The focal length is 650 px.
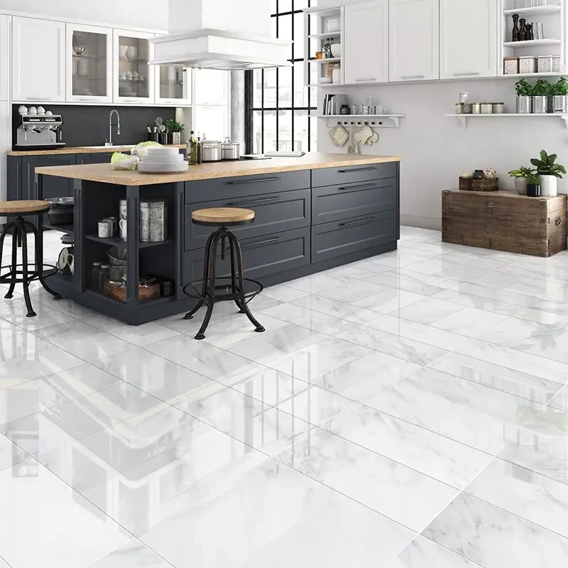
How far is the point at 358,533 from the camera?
1.87m

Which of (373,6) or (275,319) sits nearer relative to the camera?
(275,319)

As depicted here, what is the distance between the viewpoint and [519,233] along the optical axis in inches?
227

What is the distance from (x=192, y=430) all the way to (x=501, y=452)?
3.75 ft

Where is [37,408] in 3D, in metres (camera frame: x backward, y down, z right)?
(-2.68, 0.51, -1.01)

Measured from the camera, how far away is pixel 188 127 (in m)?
8.47

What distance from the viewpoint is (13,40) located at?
21.7 ft

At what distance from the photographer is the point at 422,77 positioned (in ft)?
21.3

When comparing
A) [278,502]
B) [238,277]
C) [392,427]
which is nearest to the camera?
[278,502]

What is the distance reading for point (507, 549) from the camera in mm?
1788

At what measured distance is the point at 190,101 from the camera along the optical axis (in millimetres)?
8344

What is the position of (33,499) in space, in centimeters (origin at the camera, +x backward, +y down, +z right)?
(-202, 67, -78)

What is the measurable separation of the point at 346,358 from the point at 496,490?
1.29 meters

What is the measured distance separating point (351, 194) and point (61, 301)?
240cm

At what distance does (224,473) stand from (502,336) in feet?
6.64

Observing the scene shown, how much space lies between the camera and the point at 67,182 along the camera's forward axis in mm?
6523

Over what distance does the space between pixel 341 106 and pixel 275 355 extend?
15.9 ft

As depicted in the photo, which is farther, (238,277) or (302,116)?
(302,116)

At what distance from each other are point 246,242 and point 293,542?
278 centimetres

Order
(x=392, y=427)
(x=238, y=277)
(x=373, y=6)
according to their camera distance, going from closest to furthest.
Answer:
(x=392, y=427)
(x=238, y=277)
(x=373, y=6)

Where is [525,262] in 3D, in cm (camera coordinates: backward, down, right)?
(-549, -18, 204)

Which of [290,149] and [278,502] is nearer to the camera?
[278,502]

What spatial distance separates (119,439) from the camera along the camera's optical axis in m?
2.43
